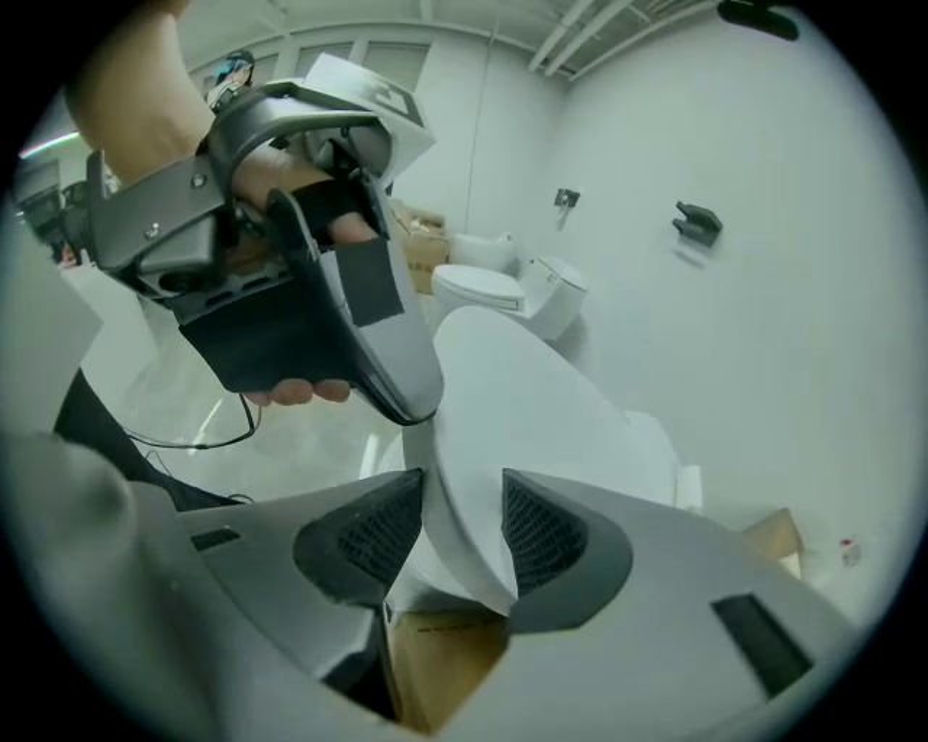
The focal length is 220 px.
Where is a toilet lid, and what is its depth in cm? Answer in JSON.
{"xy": [479, 284], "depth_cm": 99.4}
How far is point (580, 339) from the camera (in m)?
1.146
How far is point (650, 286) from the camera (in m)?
0.725
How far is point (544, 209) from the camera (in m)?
1.763
